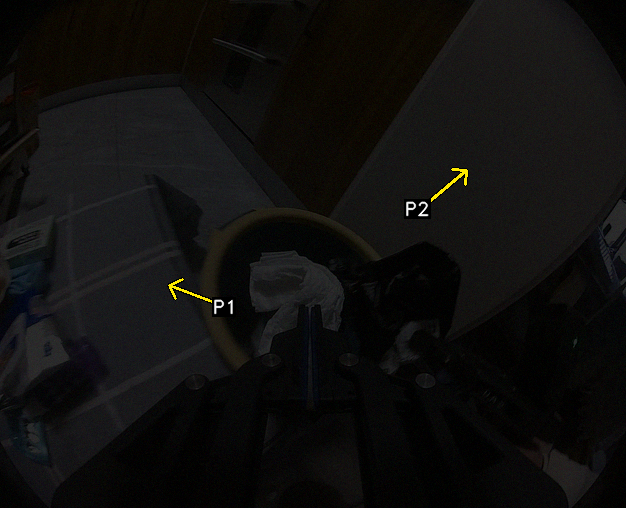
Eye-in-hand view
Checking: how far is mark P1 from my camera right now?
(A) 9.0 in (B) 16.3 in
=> A
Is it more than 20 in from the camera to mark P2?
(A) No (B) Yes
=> A
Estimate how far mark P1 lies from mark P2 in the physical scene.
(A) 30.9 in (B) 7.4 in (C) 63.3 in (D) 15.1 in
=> D
